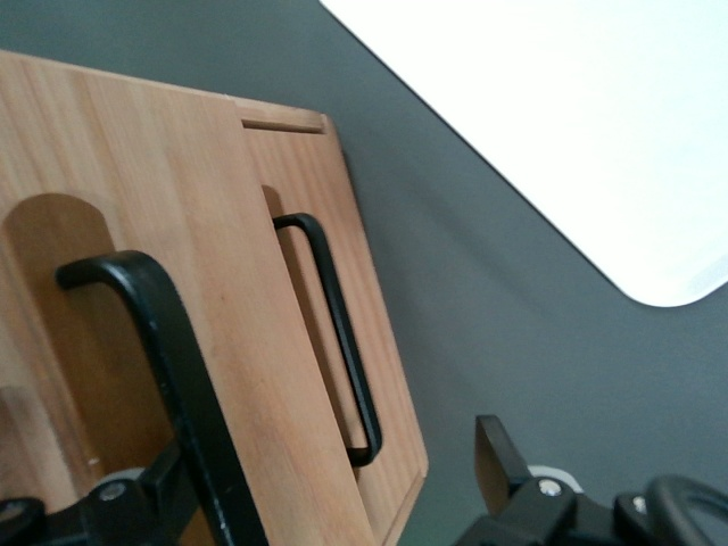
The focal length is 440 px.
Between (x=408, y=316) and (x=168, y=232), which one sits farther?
(x=408, y=316)

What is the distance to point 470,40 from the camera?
0.316 m

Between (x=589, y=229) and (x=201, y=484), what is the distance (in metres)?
0.297

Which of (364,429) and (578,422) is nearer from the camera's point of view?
(364,429)

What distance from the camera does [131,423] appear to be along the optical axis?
14.3cm

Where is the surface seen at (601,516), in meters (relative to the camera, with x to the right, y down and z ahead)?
(0.050, 0.052, 0.093)

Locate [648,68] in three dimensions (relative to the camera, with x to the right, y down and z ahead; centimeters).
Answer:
(18.0, -13.2, 27.9)

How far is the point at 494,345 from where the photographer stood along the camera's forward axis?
368mm

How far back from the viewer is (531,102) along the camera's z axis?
310 millimetres

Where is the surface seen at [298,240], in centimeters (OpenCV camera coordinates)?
(-4.7, -2.2, 29.4)

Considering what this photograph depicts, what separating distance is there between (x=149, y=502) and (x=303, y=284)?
0.196 m

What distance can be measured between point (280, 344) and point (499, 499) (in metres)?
0.134

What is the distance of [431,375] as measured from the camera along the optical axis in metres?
0.399

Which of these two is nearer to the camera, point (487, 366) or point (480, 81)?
point (480, 81)

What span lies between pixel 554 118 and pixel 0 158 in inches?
12.11

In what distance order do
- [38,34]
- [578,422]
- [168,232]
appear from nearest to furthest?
[168,232] < [578,422] < [38,34]

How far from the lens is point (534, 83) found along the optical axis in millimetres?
307

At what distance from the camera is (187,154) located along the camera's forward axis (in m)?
0.187

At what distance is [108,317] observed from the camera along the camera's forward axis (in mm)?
144

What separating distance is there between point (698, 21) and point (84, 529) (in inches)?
14.71

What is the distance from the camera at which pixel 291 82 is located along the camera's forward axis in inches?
15.06

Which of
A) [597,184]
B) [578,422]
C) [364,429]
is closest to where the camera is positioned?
[364,429]
